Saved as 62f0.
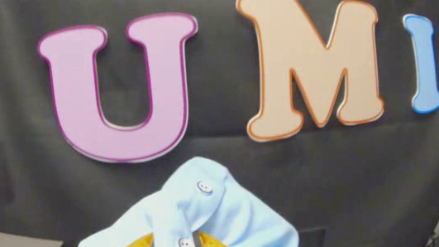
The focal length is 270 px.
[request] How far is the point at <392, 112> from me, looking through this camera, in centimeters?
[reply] approximately 54.1cm
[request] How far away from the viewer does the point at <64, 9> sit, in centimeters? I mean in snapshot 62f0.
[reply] approximately 41.8cm
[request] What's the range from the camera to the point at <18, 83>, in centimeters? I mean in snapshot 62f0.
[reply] approximately 43.0cm
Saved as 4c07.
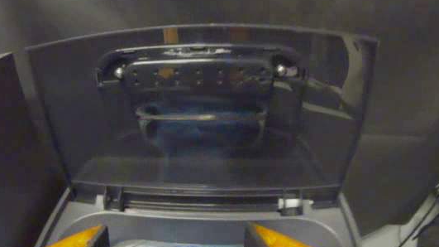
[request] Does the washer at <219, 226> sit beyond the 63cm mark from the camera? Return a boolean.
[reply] false
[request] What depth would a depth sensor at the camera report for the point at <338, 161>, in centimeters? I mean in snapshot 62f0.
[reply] approximately 53.4cm
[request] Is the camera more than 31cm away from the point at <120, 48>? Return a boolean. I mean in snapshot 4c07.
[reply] false
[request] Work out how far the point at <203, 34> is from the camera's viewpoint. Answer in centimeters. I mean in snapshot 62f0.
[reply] approximately 45.7cm
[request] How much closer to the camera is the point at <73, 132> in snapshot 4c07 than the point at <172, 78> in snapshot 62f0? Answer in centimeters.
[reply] 18.9cm
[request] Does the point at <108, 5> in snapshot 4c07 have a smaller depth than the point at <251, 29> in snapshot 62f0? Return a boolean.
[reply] true
